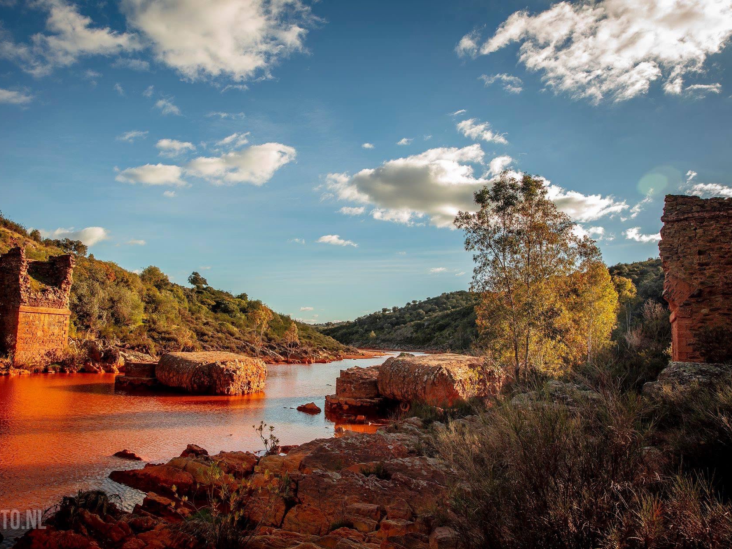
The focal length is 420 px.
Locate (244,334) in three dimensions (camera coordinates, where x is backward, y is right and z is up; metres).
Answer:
(-35.39, -10.28, -5.04)

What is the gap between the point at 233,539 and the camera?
3304mm

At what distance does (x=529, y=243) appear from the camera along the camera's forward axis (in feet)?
40.9

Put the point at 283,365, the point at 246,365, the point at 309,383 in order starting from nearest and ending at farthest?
1. the point at 246,365
2. the point at 309,383
3. the point at 283,365

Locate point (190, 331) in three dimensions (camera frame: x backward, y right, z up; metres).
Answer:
(-28.63, -12.06, -3.95)

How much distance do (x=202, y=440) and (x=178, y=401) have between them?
16.2 ft

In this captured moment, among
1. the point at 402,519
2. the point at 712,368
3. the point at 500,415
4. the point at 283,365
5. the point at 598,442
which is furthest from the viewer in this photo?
the point at 283,365

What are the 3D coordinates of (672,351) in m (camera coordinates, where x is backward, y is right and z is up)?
(-10.78, 7.58, -1.90)

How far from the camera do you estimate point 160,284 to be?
3776 centimetres

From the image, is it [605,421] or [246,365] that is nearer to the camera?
[605,421]

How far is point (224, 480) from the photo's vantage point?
12.8 feet

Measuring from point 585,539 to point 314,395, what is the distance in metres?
12.1

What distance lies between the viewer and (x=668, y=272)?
1058 cm

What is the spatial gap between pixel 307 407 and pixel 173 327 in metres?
19.5

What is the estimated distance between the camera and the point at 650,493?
110 inches

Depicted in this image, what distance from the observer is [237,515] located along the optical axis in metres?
3.25

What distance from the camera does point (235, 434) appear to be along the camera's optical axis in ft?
26.9

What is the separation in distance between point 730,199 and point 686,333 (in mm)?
3254

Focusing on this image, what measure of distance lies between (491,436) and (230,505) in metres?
2.71

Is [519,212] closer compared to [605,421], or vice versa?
[605,421]

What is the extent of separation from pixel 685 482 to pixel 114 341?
25.0 metres

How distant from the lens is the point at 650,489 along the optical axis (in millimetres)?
3195

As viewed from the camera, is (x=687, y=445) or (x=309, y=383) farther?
(x=309, y=383)
